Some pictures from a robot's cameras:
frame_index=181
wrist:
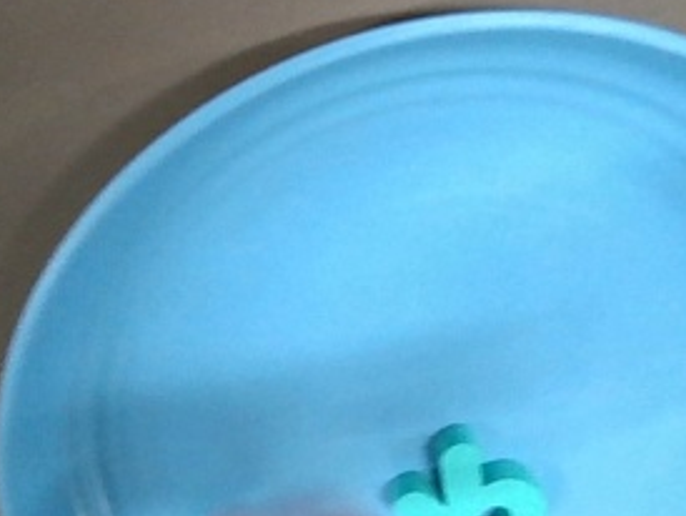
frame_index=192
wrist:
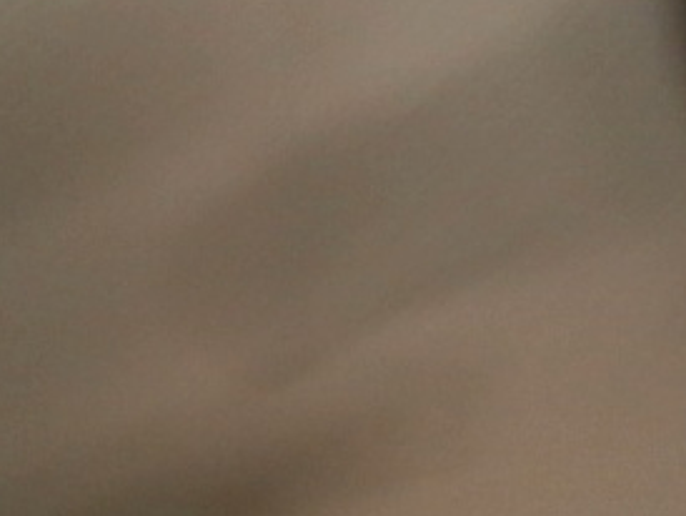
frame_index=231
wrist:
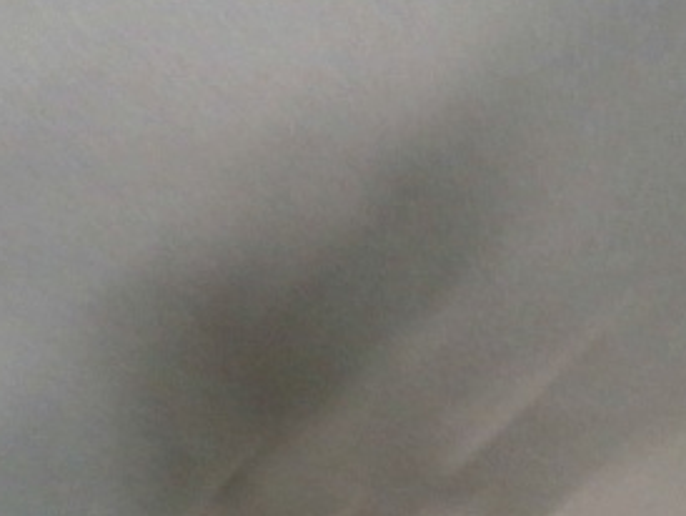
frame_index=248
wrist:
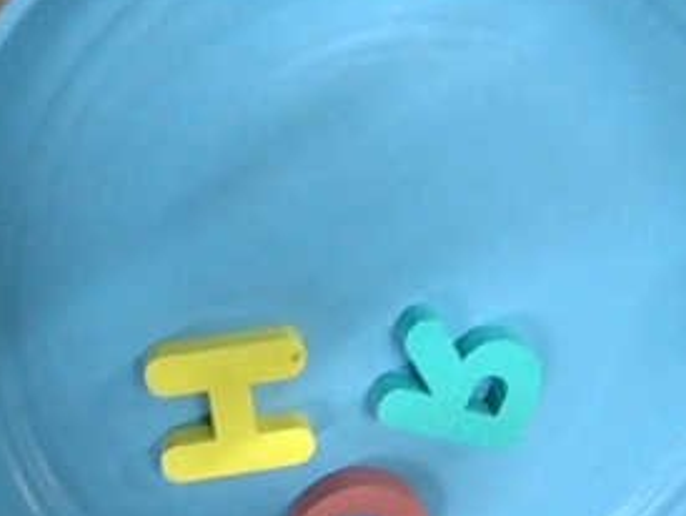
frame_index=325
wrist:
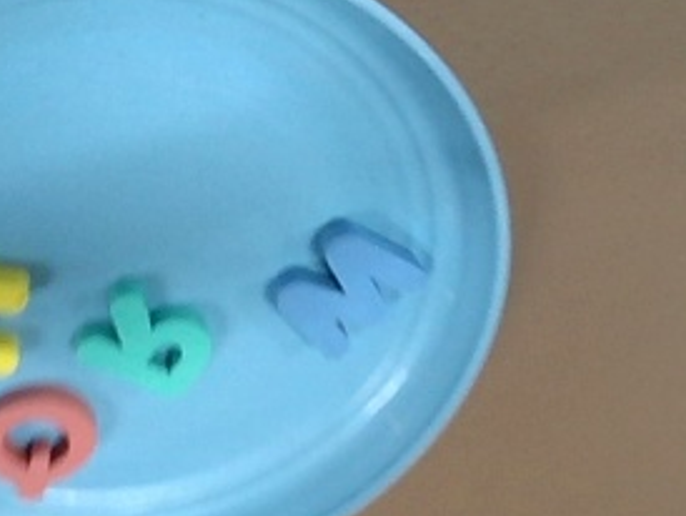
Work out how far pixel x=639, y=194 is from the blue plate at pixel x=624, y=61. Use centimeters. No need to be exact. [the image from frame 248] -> 3 cm
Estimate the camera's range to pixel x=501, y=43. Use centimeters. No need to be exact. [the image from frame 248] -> 19 cm
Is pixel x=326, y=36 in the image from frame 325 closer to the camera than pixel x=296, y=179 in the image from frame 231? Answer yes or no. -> No
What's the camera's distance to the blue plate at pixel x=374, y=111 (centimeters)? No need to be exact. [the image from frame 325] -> 24 cm
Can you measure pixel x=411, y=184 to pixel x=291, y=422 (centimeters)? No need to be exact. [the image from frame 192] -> 6 cm
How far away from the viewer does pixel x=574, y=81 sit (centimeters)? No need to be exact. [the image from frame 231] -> 16 cm
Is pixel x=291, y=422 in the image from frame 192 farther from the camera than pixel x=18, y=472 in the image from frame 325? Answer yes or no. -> No
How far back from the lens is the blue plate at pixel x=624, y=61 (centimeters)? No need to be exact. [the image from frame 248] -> 19 cm
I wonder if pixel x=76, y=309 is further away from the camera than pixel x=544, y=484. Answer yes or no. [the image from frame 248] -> No
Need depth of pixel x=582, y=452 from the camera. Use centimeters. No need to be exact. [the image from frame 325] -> 35 cm
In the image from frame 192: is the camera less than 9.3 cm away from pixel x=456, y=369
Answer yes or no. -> No
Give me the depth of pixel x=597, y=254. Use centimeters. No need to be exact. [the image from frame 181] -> 21 cm
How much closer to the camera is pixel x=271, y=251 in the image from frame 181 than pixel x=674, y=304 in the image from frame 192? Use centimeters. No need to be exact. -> 4 cm
